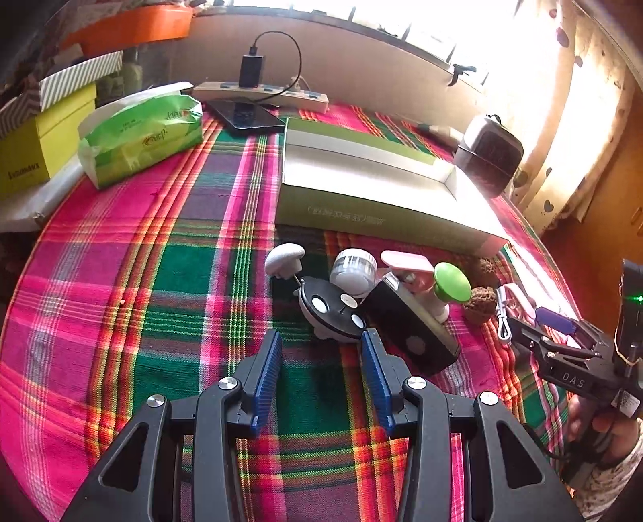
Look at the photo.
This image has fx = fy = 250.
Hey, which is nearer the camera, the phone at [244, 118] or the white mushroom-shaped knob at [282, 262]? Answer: The white mushroom-shaped knob, I think.
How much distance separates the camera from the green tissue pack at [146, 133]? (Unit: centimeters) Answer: It's 16.8 centimeters away.
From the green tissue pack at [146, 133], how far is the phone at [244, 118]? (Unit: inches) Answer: The distance is about 5.7 inches.
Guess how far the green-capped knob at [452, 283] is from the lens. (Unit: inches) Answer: Somewhere near 5.9 inches.
